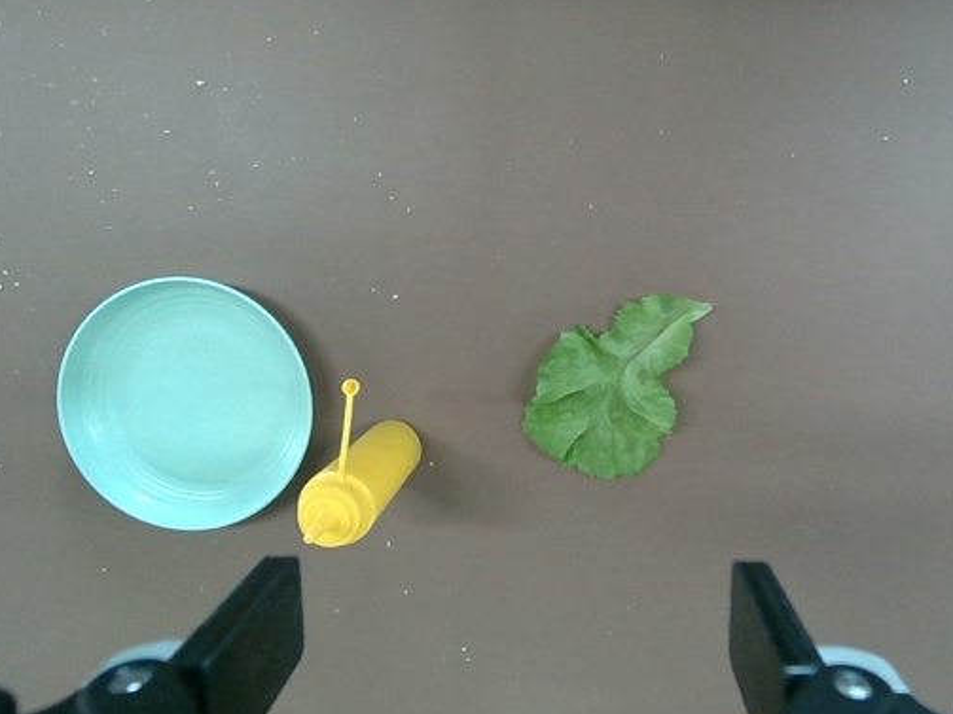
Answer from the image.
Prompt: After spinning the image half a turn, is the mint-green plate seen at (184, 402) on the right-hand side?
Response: yes

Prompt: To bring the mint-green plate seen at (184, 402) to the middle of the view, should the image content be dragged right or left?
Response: right

